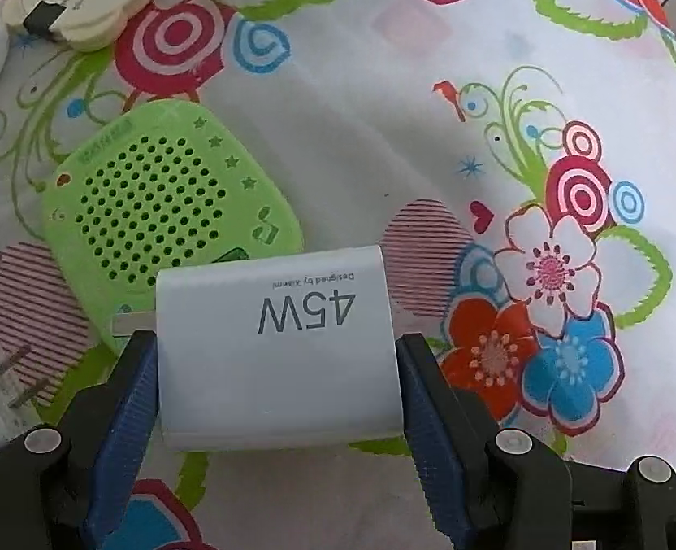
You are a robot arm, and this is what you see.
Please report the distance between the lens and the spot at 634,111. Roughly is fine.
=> Roughly 17 centimeters.
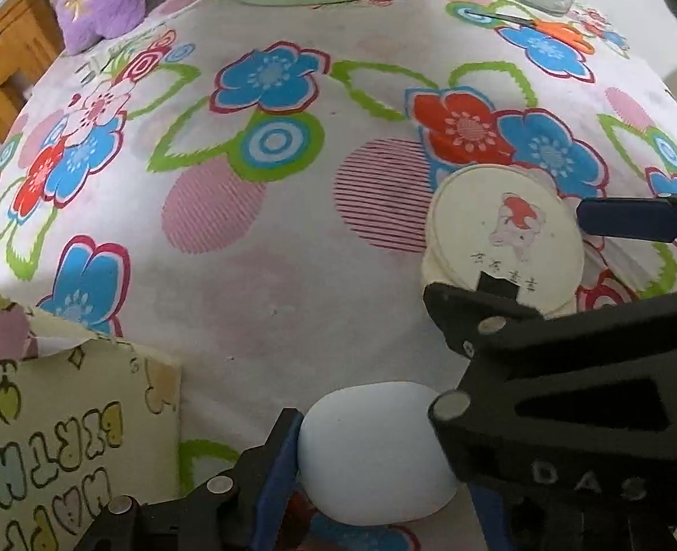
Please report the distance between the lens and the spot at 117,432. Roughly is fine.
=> Roughly 8 centimeters.
